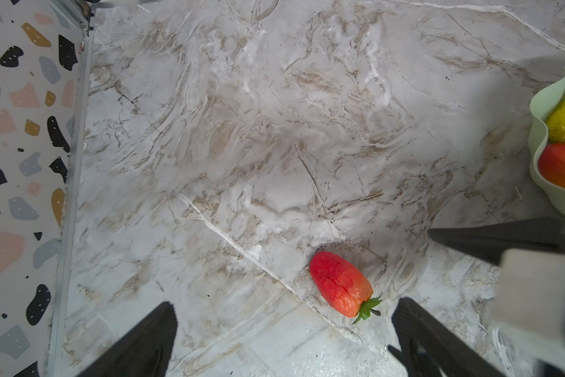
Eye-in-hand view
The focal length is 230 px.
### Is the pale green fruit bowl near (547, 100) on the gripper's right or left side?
right

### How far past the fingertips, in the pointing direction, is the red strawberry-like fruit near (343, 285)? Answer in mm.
113 mm

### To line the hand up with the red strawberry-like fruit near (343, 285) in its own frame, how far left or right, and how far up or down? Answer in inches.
right: 2.6 in / down: 4.5 in

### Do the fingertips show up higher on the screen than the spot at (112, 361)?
yes

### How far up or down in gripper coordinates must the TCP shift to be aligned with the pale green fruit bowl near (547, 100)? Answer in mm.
up: 51 mm

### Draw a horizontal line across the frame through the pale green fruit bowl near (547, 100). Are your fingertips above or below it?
below

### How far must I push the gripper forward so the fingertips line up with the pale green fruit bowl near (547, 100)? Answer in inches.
8.8 in

